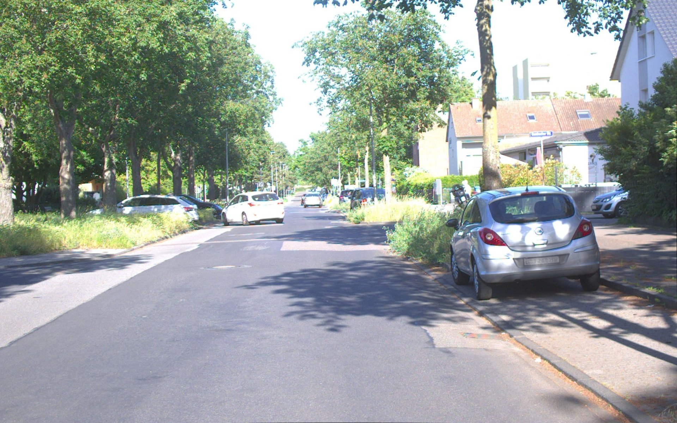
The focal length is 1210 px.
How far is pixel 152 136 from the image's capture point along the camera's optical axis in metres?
53.4

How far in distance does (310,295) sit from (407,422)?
29.5 ft

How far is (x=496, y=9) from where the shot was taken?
23064 millimetres

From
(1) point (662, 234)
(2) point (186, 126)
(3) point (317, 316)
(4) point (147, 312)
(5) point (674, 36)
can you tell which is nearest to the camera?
(3) point (317, 316)

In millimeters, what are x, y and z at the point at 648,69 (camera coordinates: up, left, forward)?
(6677, -15173, 58776)

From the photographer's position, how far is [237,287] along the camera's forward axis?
727 inches

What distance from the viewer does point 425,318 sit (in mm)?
14400

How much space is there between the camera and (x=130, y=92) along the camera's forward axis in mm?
42534

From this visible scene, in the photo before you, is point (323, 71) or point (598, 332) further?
point (323, 71)

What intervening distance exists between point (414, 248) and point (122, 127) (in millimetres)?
24687

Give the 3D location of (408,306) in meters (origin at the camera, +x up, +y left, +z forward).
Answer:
(-1.30, -0.95, 15.84)

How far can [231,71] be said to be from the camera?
50.7m

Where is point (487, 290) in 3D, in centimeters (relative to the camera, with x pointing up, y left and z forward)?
(-113, -204, 1638)

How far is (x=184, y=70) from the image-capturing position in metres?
49.2

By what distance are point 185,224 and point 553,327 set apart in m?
32.4

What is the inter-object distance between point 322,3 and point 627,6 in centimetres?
615

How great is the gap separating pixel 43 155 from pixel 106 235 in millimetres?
29805

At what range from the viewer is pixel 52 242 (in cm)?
3152

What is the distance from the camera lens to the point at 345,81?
174 ft

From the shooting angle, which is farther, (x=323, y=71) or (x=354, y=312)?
(x=323, y=71)

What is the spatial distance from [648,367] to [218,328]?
5.12m

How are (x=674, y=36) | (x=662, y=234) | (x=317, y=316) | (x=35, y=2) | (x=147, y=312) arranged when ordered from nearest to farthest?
1. (x=317, y=316)
2. (x=147, y=312)
3. (x=662, y=234)
4. (x=35, y=2)
5. (x=674, y=36)

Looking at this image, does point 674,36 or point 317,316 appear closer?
point 317,316
